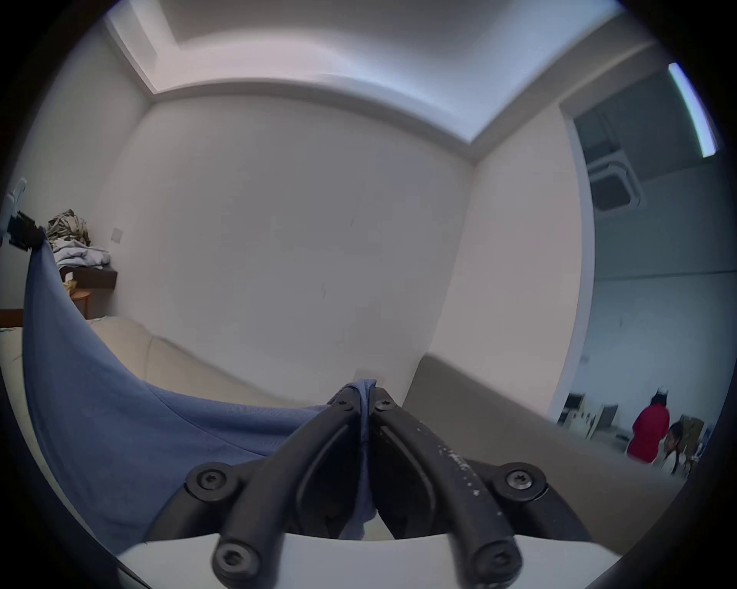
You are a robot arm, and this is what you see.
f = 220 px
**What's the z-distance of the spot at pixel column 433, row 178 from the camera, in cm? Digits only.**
125.9

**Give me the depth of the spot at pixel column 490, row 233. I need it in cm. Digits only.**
98.2

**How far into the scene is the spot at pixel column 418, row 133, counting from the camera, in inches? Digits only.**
48.5

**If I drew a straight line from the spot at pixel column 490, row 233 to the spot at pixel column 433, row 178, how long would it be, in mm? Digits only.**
567

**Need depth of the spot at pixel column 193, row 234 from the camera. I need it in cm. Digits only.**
102.2

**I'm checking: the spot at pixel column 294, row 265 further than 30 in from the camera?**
yep

